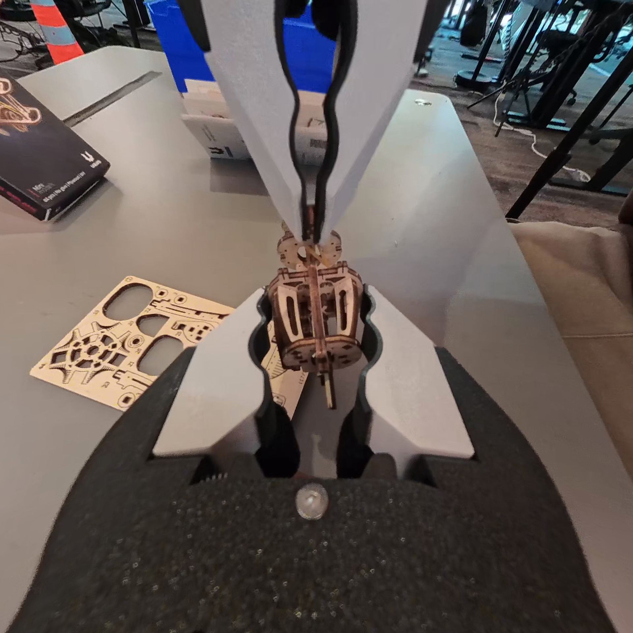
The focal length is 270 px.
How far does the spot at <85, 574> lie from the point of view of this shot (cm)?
About 4.4 cm from the camera.
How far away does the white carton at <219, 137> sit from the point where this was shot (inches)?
I'd estimate 11.4 in.
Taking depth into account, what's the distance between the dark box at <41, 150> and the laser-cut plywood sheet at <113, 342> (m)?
I'd say 0.208 m.
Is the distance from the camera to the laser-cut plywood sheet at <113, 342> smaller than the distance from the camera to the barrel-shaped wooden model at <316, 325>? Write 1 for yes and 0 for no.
0
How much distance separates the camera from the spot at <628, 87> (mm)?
Around 2803 mm.
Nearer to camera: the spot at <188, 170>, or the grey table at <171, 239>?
The grey table at <171, 239>, it seems.
